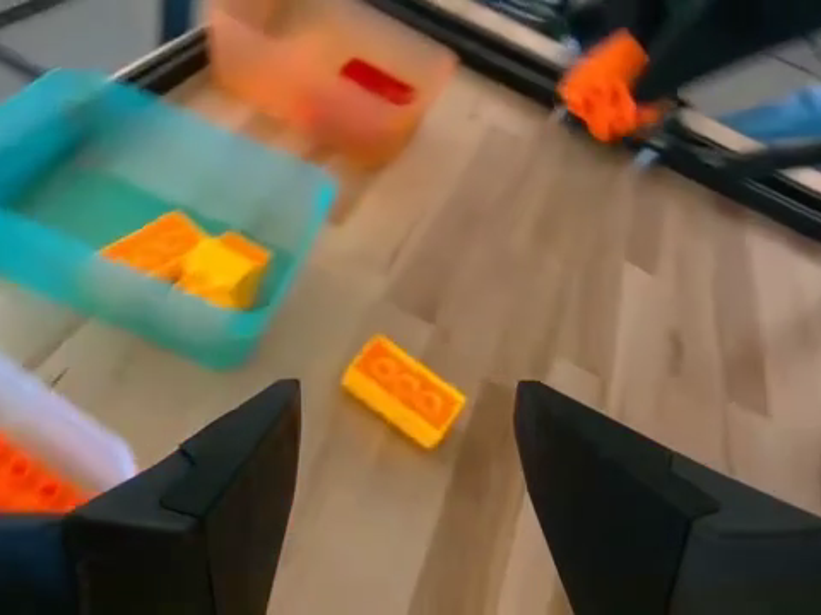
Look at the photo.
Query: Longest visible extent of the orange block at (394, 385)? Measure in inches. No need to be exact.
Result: 3 in.
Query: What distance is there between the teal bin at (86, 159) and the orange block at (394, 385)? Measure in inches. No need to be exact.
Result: 10 in.
